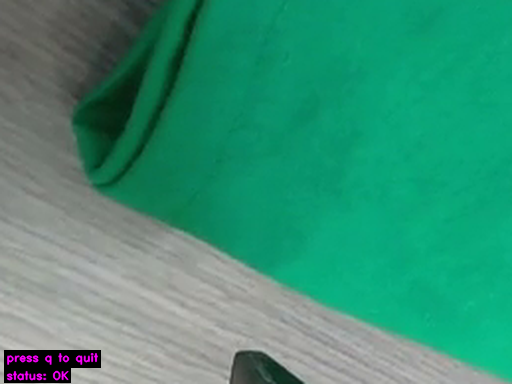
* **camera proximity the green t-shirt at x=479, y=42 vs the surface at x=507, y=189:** the green t-shirt at x=479, y=42
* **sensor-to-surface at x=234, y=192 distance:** 7 inches
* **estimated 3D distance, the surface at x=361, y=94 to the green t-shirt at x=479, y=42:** 1 inch
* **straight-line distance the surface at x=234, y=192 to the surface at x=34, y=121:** 2 inches
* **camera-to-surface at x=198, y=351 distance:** 7 inches
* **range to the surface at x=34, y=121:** 5 inches
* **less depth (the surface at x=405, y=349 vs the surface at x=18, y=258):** the surface at x=18, y=258
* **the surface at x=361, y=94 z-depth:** 6 inches
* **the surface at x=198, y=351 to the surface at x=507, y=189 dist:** 3 inches
